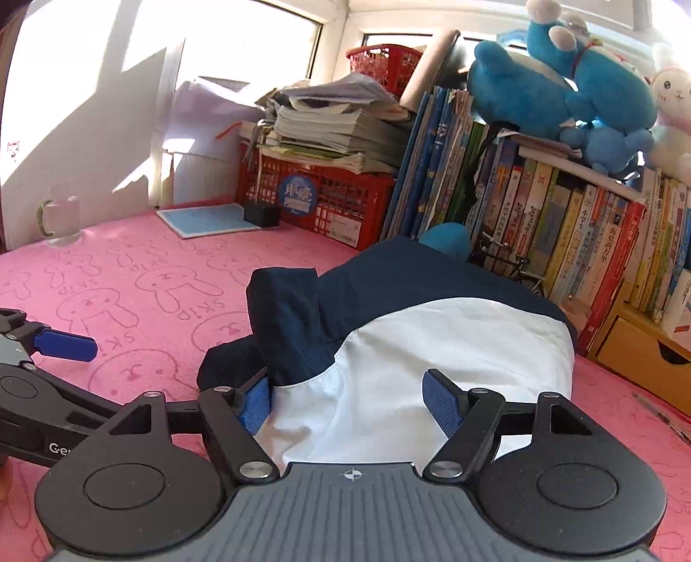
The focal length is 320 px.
1.1 m: is the spot at (279, 105) farther than that from the camera? (yes/no)
no
Answer this for the image: the spot at (552, 499) closer to the camera than the spot at (518, 244)? (yes/no)
yes
So how far away from us is the spot at (254, 138) in this picture? I need it in m.
about 0.564 m
Using depth, how far is the spot at (254, 138) from the spot at (518, 244)? I need it in m.
about 0.514 m
Identify whichever of the spot at (279, 34) and the spot at (122, 235) lies farther from the camera.
the spot at (279, 34)
Estimate the camera's range to the spot at (318, 151). I need it in m.
about 0.471 m
